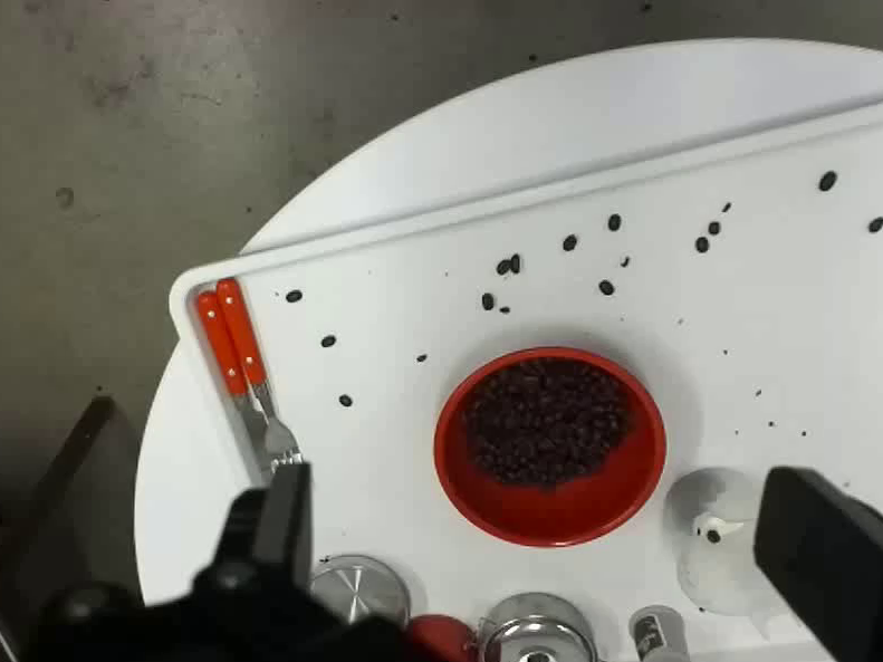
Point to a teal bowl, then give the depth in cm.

not in view

Locate a red bowl and estimate the distance from the camera (cm).

569,508, 65 centimetres

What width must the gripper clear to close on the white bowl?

no white bowl visible

